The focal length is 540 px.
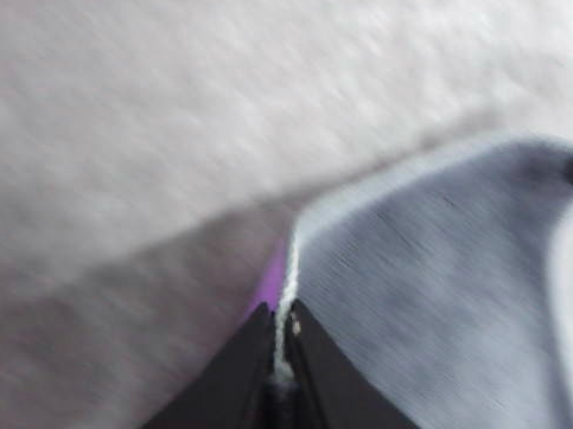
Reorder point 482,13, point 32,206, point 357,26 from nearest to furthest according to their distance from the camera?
point 32,206, point 357,26, point 482,13

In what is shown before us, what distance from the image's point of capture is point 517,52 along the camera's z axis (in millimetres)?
315

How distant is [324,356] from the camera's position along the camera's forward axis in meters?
0.099

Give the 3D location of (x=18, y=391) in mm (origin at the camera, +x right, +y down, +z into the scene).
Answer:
(-53, 35, 108)

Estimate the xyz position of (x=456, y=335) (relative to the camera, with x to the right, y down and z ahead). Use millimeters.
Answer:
(70, 50, 227)

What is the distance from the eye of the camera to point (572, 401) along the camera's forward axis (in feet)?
0.978

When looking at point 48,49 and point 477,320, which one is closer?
point 48,49

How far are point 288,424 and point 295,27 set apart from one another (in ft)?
0.414

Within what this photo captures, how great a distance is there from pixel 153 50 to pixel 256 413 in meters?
0.095

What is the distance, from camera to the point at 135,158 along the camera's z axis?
131 millimetres

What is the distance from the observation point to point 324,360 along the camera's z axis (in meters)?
0.097

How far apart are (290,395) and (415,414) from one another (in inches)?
4.50

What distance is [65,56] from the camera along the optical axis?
0.121 metres

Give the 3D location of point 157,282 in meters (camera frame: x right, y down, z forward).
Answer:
(-0.032, 0.017, 0.133)

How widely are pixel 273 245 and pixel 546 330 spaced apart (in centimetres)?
19.6

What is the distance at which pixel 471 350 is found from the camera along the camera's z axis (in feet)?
0.767

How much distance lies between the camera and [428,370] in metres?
0.211

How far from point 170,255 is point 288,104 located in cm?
6.6

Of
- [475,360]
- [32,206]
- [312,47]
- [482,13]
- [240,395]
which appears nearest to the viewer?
[240,395]

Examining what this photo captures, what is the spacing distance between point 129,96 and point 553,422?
0.261 meters

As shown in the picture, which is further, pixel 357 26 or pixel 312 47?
pixel 357 26

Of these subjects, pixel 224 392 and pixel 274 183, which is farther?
pixel 274 183

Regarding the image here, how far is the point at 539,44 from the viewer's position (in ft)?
1.123
